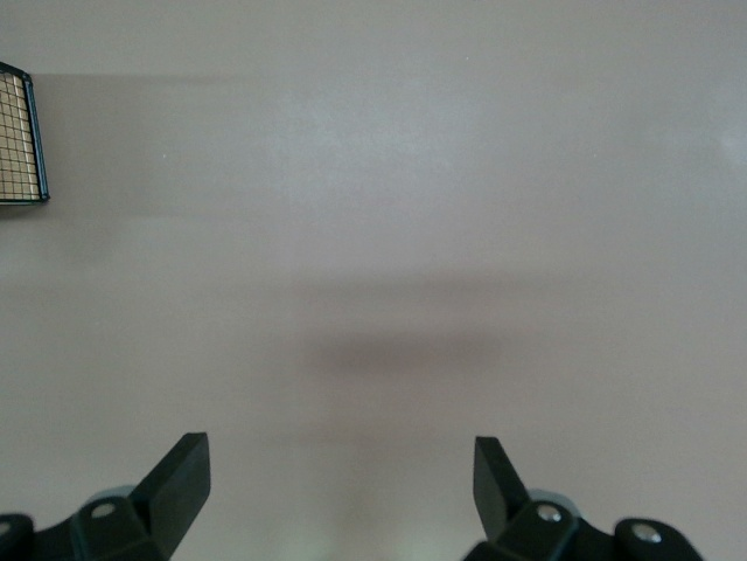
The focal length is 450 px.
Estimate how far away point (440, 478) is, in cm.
64.3
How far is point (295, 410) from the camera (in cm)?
62.8
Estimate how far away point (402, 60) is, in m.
0.547
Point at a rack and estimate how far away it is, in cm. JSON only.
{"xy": [21, 140], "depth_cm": 54.9}
